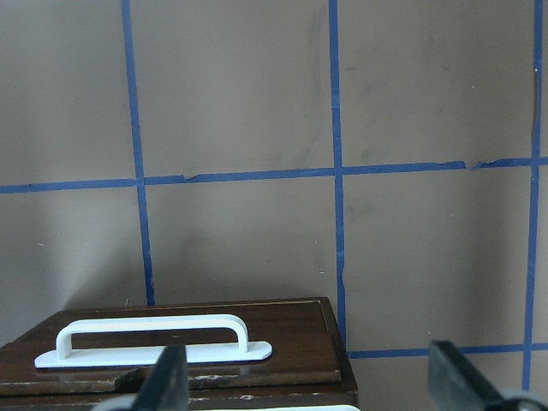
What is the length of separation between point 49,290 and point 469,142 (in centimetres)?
56.0

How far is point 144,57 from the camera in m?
0.472

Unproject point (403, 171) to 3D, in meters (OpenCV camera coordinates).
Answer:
(0.152, -0.038, 0.483)

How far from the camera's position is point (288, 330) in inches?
16.12

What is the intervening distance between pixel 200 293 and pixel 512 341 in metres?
0.406

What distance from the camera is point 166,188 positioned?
49.1 cm

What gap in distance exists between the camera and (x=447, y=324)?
19.93 inches

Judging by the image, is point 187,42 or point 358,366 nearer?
point 187,42

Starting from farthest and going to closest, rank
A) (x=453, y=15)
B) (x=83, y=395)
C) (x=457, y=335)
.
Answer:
(x=457, y=335), (x=453, y=15), (x=83, y=395)

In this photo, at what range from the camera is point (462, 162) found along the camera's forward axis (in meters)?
0.480

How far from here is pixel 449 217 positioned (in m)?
0.489

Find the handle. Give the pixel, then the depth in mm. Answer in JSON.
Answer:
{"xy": [151, 322], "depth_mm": 336}

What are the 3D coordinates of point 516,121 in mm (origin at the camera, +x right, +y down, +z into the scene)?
(285, -98, 472)

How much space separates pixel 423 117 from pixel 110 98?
37.8 centimetres

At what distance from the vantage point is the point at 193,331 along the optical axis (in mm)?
425

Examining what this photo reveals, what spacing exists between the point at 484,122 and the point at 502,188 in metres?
0.085

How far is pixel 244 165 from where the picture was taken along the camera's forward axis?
0.485 metres

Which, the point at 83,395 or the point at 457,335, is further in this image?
the point at 457,335
